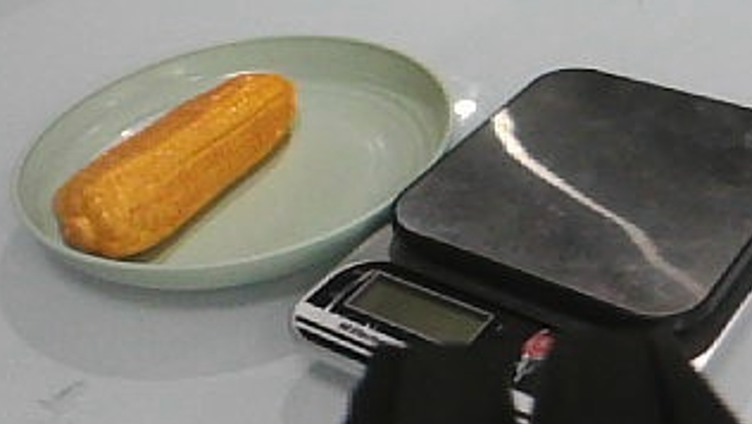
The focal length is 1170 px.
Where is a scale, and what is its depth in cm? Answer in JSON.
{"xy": [627, 203], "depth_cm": 45.1}
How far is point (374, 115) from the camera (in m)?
0.58
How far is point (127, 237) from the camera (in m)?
0.48
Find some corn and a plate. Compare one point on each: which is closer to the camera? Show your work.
Corn: pixel (160, 177), depth ≈ 49.6 cm
Plate: pixel (372, 108), depth ≈ 58.8 cm
Comparison: 49.6 < 58.8
Closer to the camera: corn
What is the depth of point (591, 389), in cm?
10.7
